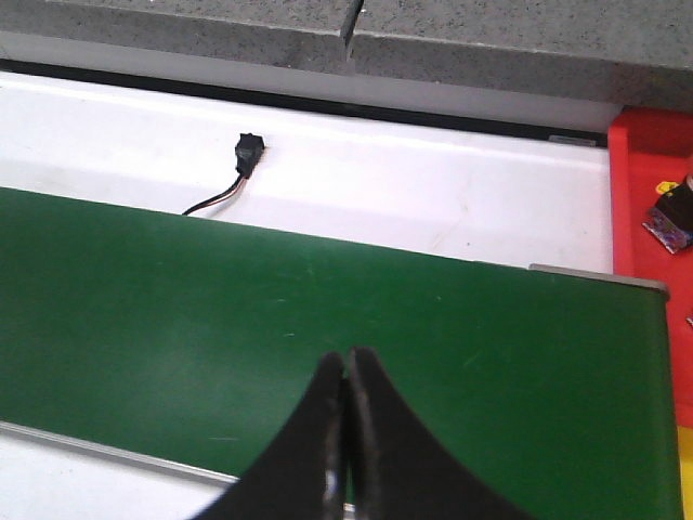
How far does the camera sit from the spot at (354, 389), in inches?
I'd say 3.6in.
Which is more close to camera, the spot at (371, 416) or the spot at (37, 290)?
the spot at (371, 416)
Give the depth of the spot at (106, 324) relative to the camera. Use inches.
Close to 12.6in.
